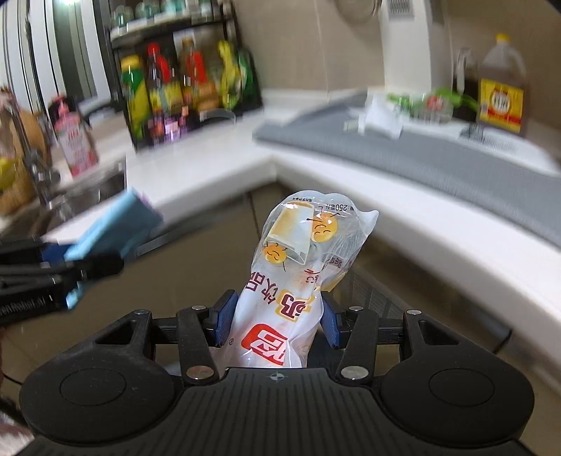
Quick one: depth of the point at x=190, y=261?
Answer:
Estimated at 16.4 inches.
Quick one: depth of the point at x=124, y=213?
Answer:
Estimated at 6.3 inches.
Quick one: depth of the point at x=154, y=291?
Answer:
Estimated at 15.8 inches.
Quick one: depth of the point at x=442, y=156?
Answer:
Estimated at 12.1 inches.
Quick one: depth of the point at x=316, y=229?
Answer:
Estimated at 6.7 inches.
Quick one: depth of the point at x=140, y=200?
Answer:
Estimated at 6.5 inches.
